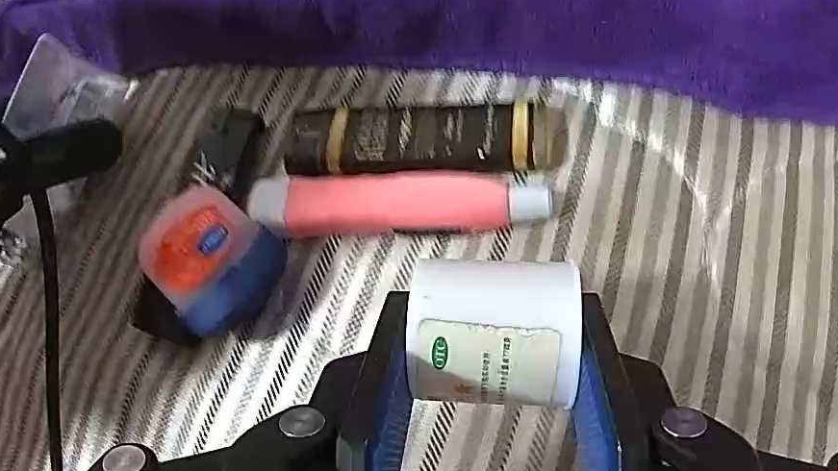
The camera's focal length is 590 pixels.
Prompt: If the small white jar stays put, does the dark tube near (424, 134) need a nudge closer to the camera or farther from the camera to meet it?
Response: closer

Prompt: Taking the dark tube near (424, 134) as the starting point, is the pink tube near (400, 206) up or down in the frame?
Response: down

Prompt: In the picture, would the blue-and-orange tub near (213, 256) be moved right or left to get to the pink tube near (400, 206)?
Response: right

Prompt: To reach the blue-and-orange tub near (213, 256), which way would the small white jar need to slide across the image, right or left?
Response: left

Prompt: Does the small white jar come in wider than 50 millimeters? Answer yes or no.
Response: no

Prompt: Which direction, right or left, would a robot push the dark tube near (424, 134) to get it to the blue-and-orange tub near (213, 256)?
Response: left

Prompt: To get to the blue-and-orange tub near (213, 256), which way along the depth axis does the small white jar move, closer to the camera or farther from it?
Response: farther

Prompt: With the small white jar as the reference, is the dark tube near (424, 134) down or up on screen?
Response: up

